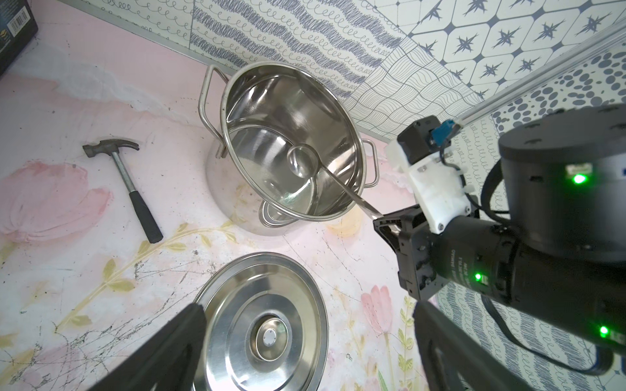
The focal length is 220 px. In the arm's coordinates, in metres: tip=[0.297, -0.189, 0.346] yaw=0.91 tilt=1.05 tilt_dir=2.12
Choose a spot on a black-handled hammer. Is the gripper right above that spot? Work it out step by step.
Black-handled hammer: at (132, 189)
Spot straight below the gripper: (200, 312)
Error right in the image ≈ -0.133 m
Error up in the image ≈ 0.158 m
Image right, in the arm's axes = (cos(yaw), sin(yaw)) = (cos(0.91), sin(0.91)) = (0.614, 0.790)
Image up, in the arm's axes = (-sin(yaw), cos(yaw)) = (-0.790, 0.614)
Move = error right × image right + error up × image up = -0.133 × (0.614, 0.790) + 0.158 × (-0.790, 0.614) = (-0.206, -0.008) m
Target = tip + move = (0.297, -0.189) + (-0.206, -0.008) = (0.091, -0.197) m
Distance to move = √((-0.206)² + (-0.008)²) = 0.206 m
Lined up (within 0.02 m)? 0.206 ≥ 0.02, so no
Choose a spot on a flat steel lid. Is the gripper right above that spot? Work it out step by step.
Flat steel lid: at (264, 331)
Spot straight below the gripper: (200, 312)
Error right in the image ≈ 0.102 m
Error up in the image ≈ -0.028 m
Image right, in the arm's axes = (cos(yaw), sin(yaw)) = (cos(0.91), sin(0.91)) = (0.614, 0.790)
Image up, in the arm's axes = (-sin(yaw), cos(yaw)) = (-0.790, 0.614)
Move = error right × image right + error up × image up = 0.102 × (0.614, 0.790) + (-0.028) × (-0.790, 0.614) = (0.085, 0.063) m
Target = tip + move = (0.297, -0.189) + (0.085, 0.063) = (0.382, -0.126) m
Distance to move = √(0.085² + 0.063²) = 0.106 m
Lined up (within 0.02 m)? 0.106 ≥ 0.02, so no
